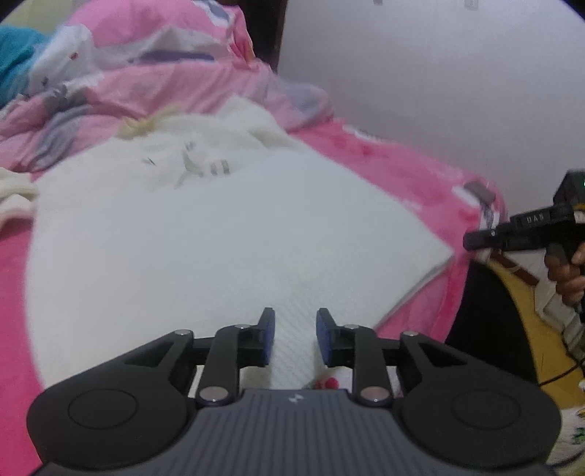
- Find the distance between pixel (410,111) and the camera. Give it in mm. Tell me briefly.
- Somewhere near 1389mm.
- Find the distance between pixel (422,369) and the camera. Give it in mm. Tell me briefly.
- Somewhere near 66mm.
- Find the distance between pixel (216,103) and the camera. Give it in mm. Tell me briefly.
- Somewhere near 553mm.
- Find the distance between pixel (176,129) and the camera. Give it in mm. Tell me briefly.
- Somewhere near 464mm.
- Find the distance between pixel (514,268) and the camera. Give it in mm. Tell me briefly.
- Somewhere near 1346mm.
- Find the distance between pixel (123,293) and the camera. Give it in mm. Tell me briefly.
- Somewhere near 171mm.
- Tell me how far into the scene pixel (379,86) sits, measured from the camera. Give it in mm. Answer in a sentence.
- The camera is 1448mm from pixel (379,86).
